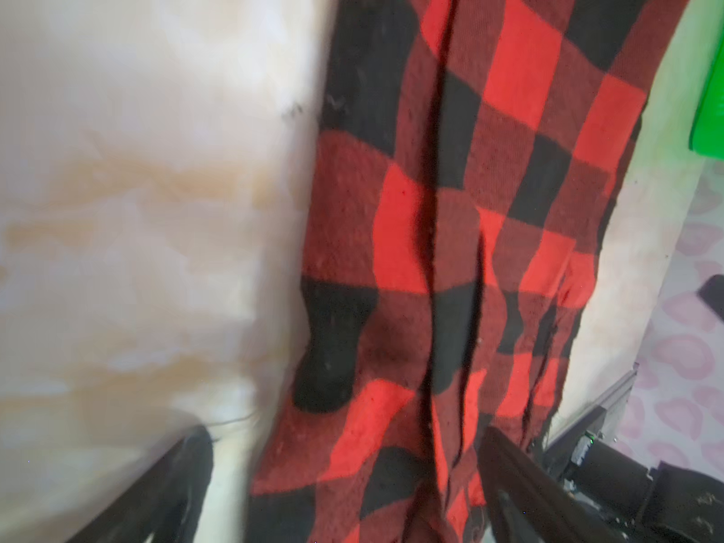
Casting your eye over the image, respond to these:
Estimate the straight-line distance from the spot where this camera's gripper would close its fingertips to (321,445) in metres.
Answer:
0.012

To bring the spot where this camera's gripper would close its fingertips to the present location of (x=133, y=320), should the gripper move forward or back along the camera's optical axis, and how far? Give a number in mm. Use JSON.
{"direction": "back", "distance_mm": 20}

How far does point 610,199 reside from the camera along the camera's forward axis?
0.731ft

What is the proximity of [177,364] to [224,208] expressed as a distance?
4.3 centimetres

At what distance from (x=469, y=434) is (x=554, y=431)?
0.889ft

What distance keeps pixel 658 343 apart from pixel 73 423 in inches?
31.22

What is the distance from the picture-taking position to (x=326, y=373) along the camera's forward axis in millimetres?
95

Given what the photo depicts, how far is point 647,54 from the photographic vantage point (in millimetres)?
154

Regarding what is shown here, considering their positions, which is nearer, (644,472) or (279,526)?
(279,526)

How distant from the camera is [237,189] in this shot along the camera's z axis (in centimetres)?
8.2

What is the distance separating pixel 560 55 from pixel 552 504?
0.153 metres

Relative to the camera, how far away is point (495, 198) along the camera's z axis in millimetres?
138

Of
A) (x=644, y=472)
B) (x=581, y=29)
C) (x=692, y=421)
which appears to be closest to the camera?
(x=581, y=29)

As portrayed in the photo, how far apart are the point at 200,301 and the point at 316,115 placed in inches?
2.40

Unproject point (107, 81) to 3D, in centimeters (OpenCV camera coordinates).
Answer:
(-5.3, -3.7, 6.0)

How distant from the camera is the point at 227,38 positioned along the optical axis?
0.072 metres

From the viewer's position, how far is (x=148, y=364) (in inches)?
3.07

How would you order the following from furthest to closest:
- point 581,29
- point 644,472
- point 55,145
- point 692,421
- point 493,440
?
point 692,421
point 644,472
point 581,29
point 493,440
point 55,145

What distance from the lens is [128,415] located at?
0.078m

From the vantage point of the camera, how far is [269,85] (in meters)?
0.081

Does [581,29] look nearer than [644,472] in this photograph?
Yes

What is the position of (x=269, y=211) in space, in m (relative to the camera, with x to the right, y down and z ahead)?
(-0.028, -0.017, 0.089)

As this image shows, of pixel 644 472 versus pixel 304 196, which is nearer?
pixel 304 196

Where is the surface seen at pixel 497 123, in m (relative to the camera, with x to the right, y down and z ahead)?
(0.054, -0.055, 0.124)

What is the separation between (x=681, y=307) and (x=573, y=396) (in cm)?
37.7

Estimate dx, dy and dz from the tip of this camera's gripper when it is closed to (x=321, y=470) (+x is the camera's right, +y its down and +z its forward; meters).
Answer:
(-0.008, 0.016, 0.014)

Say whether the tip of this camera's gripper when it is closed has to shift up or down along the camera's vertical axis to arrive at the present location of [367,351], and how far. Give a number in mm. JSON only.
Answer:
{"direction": "up", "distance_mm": 25}
